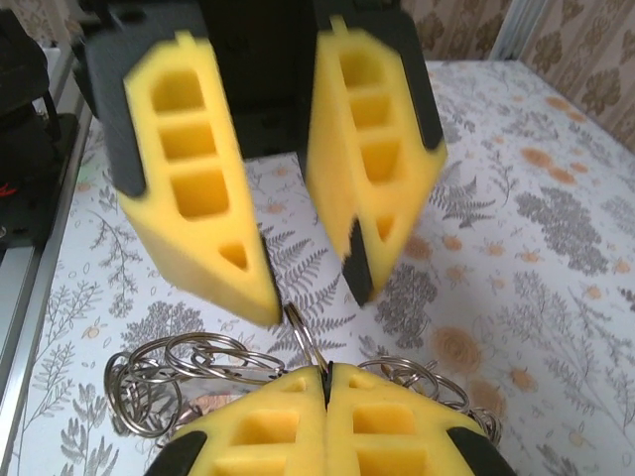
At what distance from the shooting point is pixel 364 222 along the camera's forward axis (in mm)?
86

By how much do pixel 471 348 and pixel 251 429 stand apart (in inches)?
11.05

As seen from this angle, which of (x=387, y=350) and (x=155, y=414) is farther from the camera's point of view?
(x=387, y=350)

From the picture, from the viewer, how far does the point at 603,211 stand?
0.444 meters

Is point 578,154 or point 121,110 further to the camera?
point 578,154

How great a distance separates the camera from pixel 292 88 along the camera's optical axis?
13.0 cm

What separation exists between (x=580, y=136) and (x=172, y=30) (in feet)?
2.057

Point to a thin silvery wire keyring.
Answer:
(301, 335)

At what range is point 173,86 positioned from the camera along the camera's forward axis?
87 millimetres

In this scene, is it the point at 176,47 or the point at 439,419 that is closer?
the point at 439,419

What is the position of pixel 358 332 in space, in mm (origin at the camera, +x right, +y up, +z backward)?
(31, -76, -311)

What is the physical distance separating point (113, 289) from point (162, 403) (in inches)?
4.39

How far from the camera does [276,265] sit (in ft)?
1.140

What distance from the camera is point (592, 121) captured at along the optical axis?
24.78 inches

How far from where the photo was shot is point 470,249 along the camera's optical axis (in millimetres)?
383

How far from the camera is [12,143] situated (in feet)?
1.115

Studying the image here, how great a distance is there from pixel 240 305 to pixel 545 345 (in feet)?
1.057

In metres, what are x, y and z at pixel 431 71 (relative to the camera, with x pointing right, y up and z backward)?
(0.185, 0.277, -0.644)
